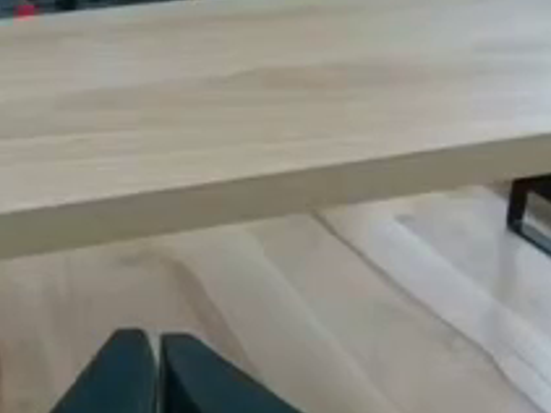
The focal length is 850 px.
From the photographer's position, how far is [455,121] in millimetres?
239

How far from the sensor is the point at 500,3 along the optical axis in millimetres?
363

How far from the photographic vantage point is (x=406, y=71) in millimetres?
278

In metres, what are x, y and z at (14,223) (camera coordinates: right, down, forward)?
(-0.058, 0.004, 0.184)

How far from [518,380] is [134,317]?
0.565 feet

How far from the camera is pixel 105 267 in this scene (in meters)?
0.455

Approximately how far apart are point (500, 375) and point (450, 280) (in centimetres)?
8.1

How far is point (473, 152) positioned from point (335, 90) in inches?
2.01

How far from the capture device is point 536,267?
47.9 centimetres

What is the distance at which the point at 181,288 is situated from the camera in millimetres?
439

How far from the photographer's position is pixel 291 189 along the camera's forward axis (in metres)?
0.211

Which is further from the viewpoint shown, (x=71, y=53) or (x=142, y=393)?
(x=71, y=53)

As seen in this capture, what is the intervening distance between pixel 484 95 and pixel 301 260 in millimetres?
230

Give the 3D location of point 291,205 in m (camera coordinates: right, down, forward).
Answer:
(0.003, 0.000, 0.212)

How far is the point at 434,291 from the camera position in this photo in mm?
451

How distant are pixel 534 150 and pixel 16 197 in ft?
0.433

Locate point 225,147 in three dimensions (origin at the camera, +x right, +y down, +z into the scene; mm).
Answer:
(-14, -15, 221)

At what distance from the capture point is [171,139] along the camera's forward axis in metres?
0.224

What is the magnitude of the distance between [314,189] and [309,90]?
0.058 meters
